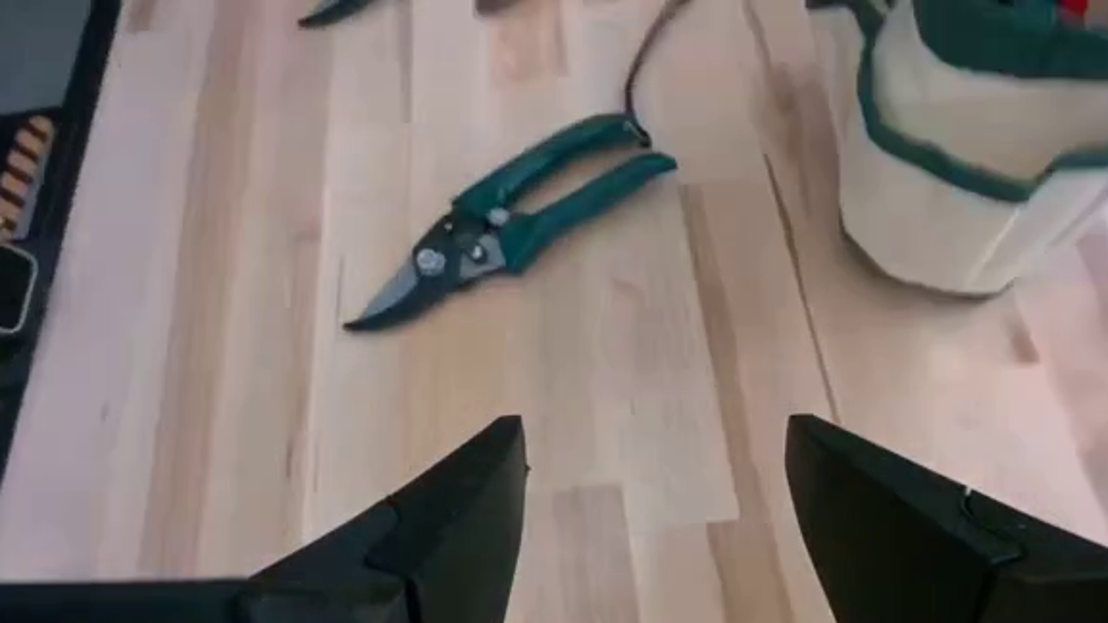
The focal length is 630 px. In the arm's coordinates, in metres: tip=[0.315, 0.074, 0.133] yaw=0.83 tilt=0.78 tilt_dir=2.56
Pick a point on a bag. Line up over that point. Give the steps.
Bag: pixel (1008, 108)
Where the gripper would land: (698, 536)
Error right in the picture ≈ 0.099 m
Error up in the picture ≈ 0.107 m
Picture right, in the arm's axes = (cos(yaw), sin(yaw)) = (cos(0.83), sin(0.83)) = (0.675, 0.738)
Picture up, in the arm's axes = (-sin(yaw), cos(yaw)) = (-0.738, 0.675)
Move = error right × picture right + error up × picture up = 0.099 × (0.675, 0.738) + 0.107 × (-0.738, 0.675) = (-0.012, 0.145) m
Target = tip + move = (0.315, 0.074) + (-0.012, 0.145) = (0.303, 0.219) m
Length of the move = √((-0.012)² + 0.145²) = 0.145 m
Already lined up (within 0.02 m)? 0.145 ≥ 0.02, so no
